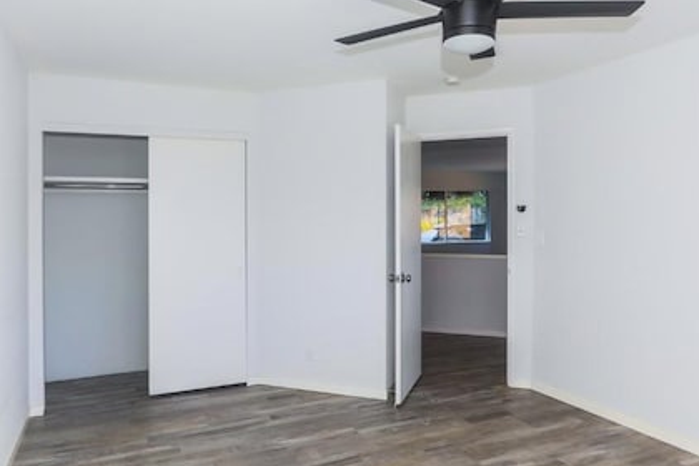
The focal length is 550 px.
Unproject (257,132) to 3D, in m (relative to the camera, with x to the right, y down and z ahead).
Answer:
(-0.77, -0.84, 4.54)

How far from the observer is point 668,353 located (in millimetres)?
3460

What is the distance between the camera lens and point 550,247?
170 inches

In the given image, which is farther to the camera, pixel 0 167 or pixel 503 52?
pixel 503 52

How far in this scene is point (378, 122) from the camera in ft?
13.7

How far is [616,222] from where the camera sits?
3766 mm

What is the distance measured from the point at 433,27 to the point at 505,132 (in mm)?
1752

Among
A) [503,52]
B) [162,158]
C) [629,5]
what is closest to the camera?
[629,5]

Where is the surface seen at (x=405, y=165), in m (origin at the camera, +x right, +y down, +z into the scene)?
(0.41, -0.50, 4.09)

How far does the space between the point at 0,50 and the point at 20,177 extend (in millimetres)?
915

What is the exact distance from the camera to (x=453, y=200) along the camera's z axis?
8.61m

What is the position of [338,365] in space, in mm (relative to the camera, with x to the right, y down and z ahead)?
(-90, 1044, 4373)

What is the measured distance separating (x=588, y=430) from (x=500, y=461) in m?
0.85

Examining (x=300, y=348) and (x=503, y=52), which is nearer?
(x=503, y=52)

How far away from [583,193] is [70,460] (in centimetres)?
375

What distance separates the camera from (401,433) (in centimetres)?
356

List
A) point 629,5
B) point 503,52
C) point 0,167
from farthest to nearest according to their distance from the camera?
point 503,52, point 0,167, point 629,5

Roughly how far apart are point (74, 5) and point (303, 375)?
10.1 feet

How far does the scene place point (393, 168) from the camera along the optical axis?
4.31 m

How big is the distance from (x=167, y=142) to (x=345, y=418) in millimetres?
2484

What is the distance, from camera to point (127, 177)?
15.7ft

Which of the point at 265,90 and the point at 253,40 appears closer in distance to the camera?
the point at 253,40

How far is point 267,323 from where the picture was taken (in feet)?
15.0
